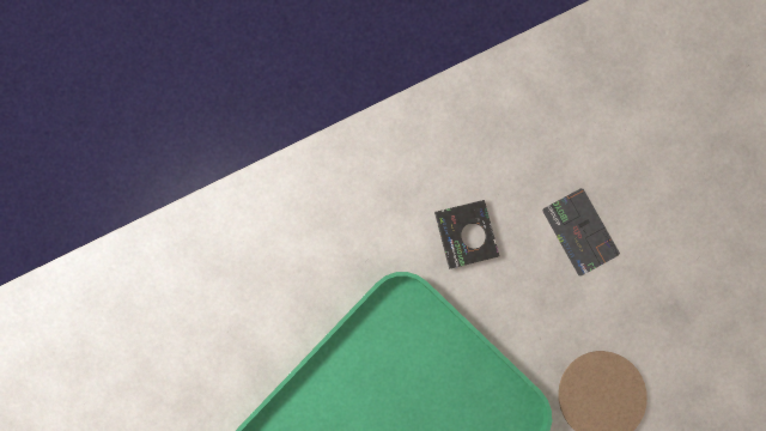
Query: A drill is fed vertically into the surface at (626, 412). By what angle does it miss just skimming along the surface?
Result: 90 deg
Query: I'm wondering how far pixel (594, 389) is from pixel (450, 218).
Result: 24.2 centimeters
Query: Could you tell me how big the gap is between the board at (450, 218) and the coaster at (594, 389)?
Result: 13.9 centimeters
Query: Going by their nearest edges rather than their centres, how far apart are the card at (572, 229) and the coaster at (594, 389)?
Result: 8.3 centimeters
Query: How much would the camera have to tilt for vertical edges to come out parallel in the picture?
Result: 83 deg
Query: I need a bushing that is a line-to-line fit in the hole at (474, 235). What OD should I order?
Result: 2.8 centimeters
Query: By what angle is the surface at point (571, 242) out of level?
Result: 0 deg
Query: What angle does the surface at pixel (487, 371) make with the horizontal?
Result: 0 deg
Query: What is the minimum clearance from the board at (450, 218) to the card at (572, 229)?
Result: 6.2 centimeters
